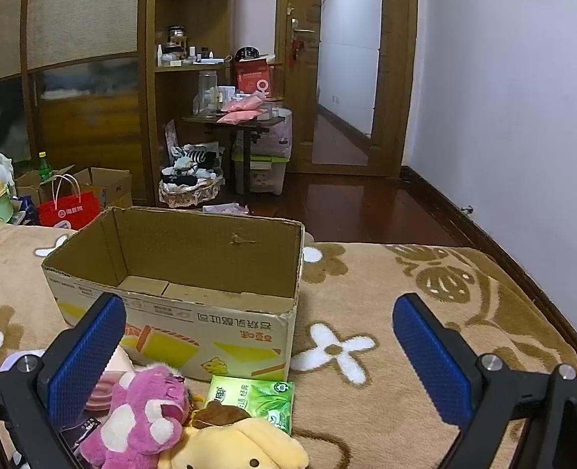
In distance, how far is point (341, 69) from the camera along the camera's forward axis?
1.797 metres

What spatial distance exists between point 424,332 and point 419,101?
2.189m

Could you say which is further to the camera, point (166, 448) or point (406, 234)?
point (406, 234)

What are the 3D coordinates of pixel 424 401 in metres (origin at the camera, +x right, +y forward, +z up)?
(0.138, 0.264, -0.168)

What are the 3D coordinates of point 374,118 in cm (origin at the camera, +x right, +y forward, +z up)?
(57.9, 194.2, 75.2)

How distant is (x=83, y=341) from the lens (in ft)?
0.232

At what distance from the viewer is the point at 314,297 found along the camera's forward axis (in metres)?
0.403

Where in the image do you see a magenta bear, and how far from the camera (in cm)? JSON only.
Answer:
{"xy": [136, 419], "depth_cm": 18.3}

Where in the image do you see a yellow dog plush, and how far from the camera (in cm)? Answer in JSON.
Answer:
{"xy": [233, 461], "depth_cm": 17.3}

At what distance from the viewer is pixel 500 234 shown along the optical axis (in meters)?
1.223

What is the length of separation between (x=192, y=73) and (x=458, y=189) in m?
1.510

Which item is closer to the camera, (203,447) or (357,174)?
(203,447)

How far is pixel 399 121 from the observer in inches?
77.01

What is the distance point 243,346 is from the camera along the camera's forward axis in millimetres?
245

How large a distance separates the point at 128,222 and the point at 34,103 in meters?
1.454

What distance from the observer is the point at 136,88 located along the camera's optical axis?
120.7cm

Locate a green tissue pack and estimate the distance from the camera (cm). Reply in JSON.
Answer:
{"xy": [255, 394], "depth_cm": 24.8}

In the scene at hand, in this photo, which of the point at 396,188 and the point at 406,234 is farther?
the point at 396,188

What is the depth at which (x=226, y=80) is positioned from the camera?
1409 mm

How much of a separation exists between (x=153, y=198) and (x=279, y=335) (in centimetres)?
136.8
